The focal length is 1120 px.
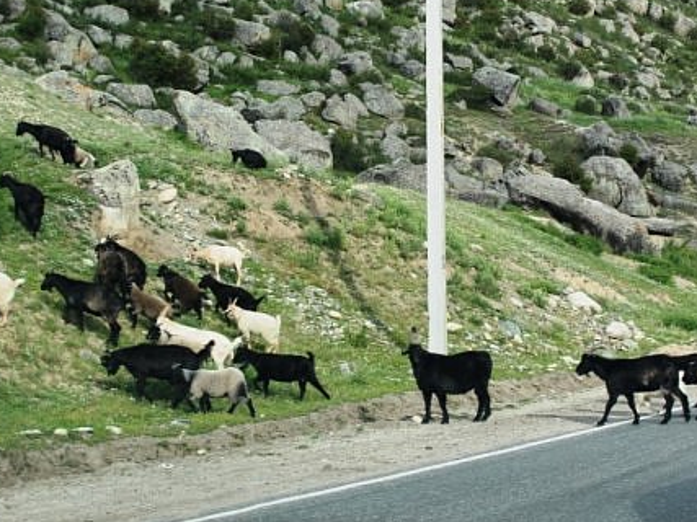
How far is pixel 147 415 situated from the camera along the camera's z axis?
14.6 metres

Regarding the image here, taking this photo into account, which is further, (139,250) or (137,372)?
(139,250)

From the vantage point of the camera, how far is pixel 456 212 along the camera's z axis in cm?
3518

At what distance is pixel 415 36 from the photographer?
2853 inches

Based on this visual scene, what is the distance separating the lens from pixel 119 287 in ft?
60.4

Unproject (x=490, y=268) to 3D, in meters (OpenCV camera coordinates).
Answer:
(3.61, 0.19, 28.28)

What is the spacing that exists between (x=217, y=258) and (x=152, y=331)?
14.9 feet

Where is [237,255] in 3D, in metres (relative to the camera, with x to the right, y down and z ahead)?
(-2.15, -0.11, 21.64)

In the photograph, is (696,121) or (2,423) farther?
(696,121)

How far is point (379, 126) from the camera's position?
55563 mm

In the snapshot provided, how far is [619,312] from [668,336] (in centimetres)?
165

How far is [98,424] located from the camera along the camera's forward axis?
538 inches

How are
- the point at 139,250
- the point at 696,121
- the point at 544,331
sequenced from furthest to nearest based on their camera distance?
the point at 696,121
the point at 544,331
the point at 139,250

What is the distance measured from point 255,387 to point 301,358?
39.7 inches

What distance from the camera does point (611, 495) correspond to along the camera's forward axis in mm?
9727

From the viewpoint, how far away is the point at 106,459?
41.4 ft

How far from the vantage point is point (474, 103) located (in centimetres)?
6418

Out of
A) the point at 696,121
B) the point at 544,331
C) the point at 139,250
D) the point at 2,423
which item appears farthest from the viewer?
the point at 696,121

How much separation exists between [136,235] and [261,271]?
2.68 m

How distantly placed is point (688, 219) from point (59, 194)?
39046 millimetres

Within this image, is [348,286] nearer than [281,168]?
Yes

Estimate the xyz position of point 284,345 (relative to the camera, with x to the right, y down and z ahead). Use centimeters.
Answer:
(-113, 149, 1993)

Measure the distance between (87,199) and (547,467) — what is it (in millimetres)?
13356
